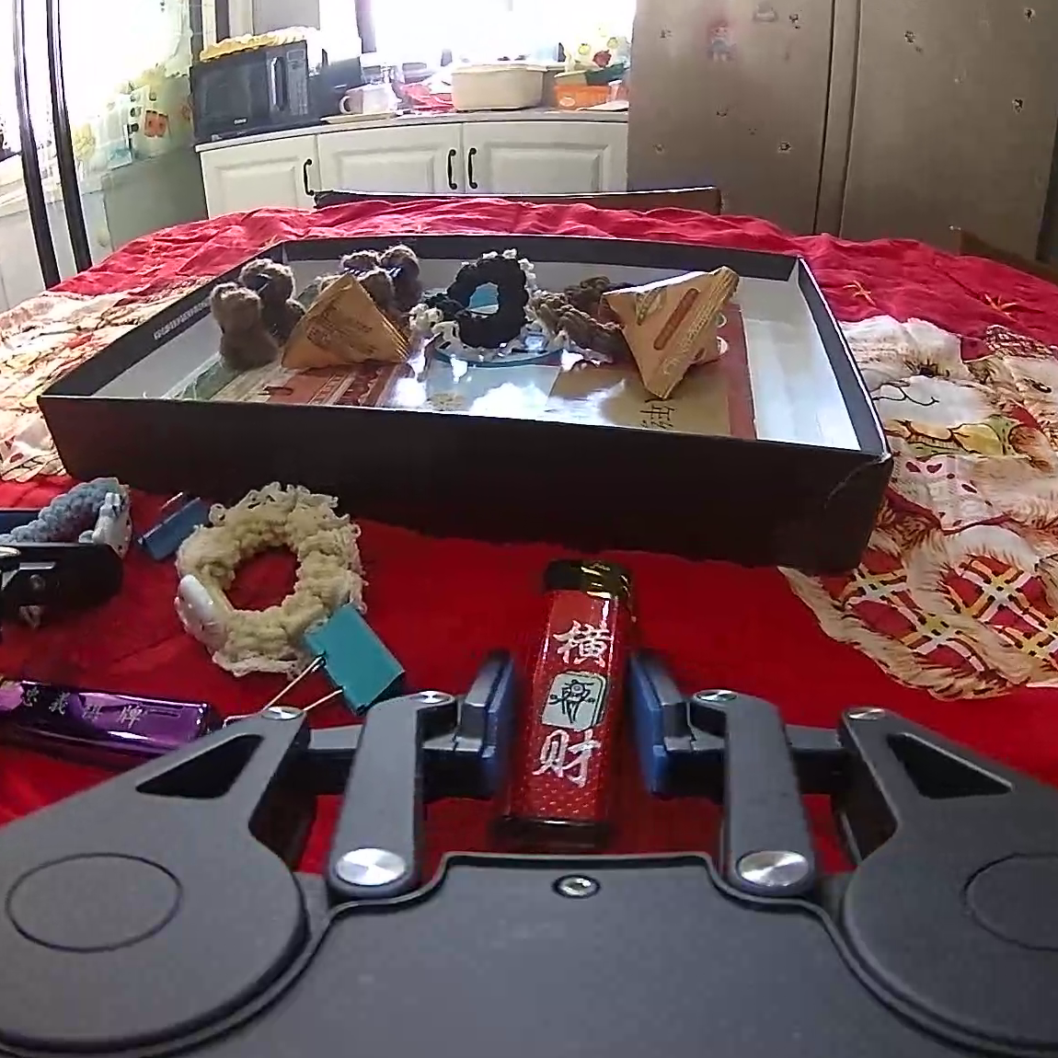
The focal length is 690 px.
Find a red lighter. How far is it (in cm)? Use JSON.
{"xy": [557, 805], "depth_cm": 10.6}
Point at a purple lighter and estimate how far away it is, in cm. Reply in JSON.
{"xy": [91, 726], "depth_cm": 13.5}
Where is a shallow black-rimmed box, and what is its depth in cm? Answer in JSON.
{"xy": [791, 493], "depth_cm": 18.5}
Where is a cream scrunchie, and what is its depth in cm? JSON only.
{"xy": [295, 518], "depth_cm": 19.7}
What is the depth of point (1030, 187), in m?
1.096
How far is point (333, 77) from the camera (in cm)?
168.3
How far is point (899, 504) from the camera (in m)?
0.227
